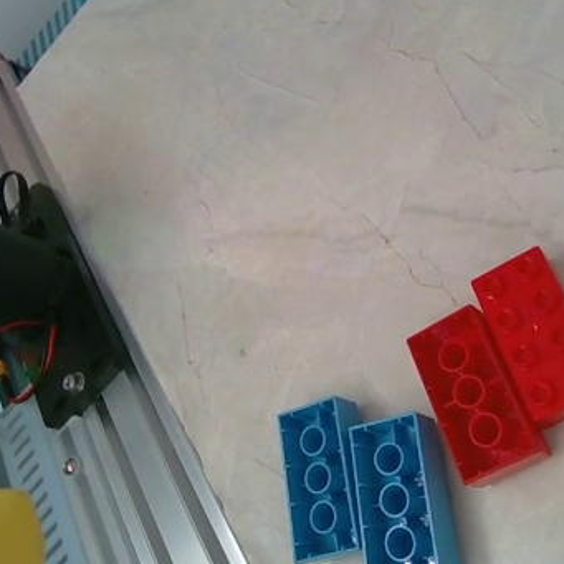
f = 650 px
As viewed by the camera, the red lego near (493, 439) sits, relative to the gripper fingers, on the right.
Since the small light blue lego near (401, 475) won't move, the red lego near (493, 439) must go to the left in the image to meet it.
